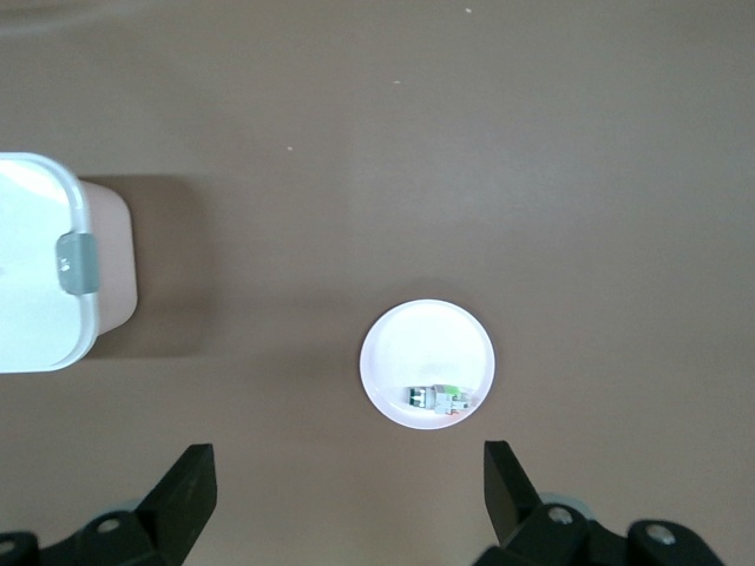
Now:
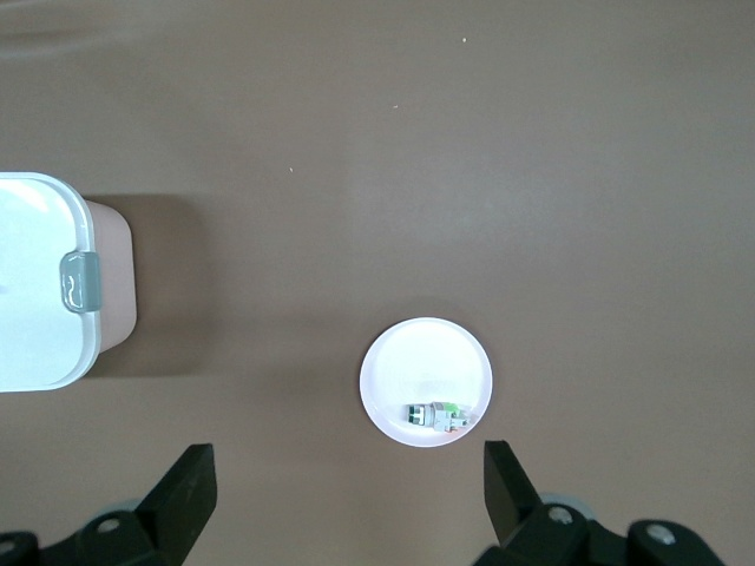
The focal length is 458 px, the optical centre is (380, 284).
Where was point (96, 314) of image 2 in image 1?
[93, 295]
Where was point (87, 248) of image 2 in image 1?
[83, 229]
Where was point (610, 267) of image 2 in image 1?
[617, 248]
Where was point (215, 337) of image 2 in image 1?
[215, 319]
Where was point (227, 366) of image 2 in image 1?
[227, 347]
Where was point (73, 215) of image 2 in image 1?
[68, 196]
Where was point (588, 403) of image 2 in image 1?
[592, 387]
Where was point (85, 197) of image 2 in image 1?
[82, 178]
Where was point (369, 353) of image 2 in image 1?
[370, 334]
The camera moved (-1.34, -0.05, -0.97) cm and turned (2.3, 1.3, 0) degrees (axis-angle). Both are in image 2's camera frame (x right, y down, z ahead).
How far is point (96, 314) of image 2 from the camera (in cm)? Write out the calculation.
Match in image 1: (93, 295)
Lens distortion: small
Without the rotation = (93, 295) rotated by (-2.3, -1.3, 0) degrees = (78, 314)
Shift in x = 78 - 96 = -18 px
Pixels from centre = 78 - 380 = -302 px
Depth = (focal length * move right - pixels from centre * move ahead) / shift = (458 * (-1.34) - (-302) * (-0.97)) / (-18) = (-613.72 - 292.94) / (-18) = -906.66 / (-18) = 50.4 cm
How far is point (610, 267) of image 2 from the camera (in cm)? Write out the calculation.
Match in image 1: (617, 248)
Lens distortion: small
Without the rotation = (617, 248) rotated by (-2.3, -1.3, 0) degrees = (603, 267)
Shift in x = 603 - 610 = -7 px, too small to triangulate
Depth ~ 63.5 cm
